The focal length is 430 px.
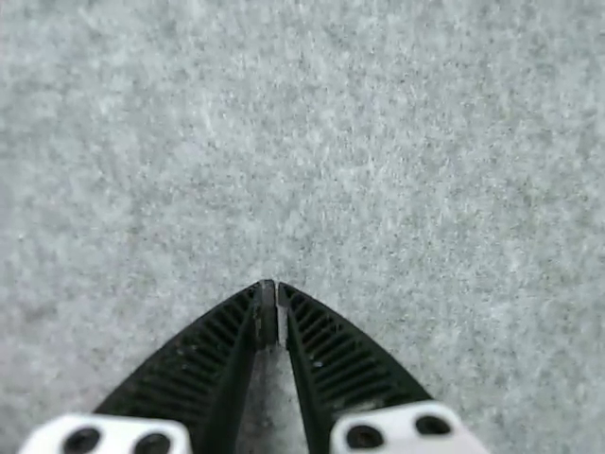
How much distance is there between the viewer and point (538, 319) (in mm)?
138

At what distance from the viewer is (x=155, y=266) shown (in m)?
0.145

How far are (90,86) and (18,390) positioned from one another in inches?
3.90

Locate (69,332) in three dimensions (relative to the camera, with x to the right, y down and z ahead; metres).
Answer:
(-0.075, 0.038, 0.147)

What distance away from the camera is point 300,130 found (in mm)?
153

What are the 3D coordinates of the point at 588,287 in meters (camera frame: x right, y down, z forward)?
(0.098, 0.022, 0.142)

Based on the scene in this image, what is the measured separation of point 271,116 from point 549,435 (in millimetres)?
139

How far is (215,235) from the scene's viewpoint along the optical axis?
0.146 m

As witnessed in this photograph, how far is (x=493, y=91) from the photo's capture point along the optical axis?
15.7cm

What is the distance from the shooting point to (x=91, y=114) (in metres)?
0.143

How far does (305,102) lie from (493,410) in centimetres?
11.9

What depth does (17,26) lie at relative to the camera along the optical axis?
0.485 feet

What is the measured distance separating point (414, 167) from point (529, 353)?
6.9 centimetres

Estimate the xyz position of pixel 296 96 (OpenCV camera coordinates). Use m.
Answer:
(0.002, -0.045, 0.154)

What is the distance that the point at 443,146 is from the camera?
0.145 metres

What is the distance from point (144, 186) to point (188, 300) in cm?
4.2

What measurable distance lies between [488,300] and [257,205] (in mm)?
81

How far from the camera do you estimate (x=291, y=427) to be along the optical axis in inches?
5.33
